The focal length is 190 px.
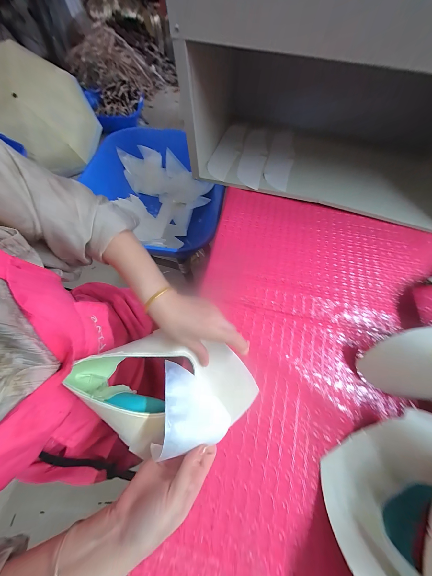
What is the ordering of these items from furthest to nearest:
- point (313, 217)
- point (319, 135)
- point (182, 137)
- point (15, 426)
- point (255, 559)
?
point (182, 137) > point (319, 135) > point (313, 217) > point (255, 559) > point (15, 426)

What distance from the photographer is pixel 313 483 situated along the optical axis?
23.3cm

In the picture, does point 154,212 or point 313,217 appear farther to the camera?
point 154,212

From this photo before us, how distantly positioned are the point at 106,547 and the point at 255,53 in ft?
1.91

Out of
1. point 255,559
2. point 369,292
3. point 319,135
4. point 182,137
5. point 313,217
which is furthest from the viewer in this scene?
point 182,137

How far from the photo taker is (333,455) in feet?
0.80

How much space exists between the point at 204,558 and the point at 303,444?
0.16 metres

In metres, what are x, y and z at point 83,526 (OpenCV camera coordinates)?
(-0.132, 0.238, 0.186)

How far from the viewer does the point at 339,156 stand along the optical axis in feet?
1.59

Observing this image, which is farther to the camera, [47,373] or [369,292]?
[369,292]

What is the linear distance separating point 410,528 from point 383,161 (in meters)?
0.69

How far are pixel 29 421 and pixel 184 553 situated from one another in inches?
8.72

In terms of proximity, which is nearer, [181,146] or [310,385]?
[310,385]

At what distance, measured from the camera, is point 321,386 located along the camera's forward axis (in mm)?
275

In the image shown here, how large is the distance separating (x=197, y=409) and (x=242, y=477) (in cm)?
10.9

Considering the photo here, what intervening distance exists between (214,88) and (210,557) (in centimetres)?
72.9

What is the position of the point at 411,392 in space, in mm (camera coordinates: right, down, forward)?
(259, 138, 248)

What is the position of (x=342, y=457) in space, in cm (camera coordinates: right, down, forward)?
(16.3, 21.8, 24.1)

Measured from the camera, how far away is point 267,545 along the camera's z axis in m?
0.21

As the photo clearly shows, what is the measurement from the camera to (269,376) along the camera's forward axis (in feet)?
0.93

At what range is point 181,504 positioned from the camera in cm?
18.3

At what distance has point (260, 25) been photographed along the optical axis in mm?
195

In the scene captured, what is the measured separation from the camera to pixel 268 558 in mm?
208
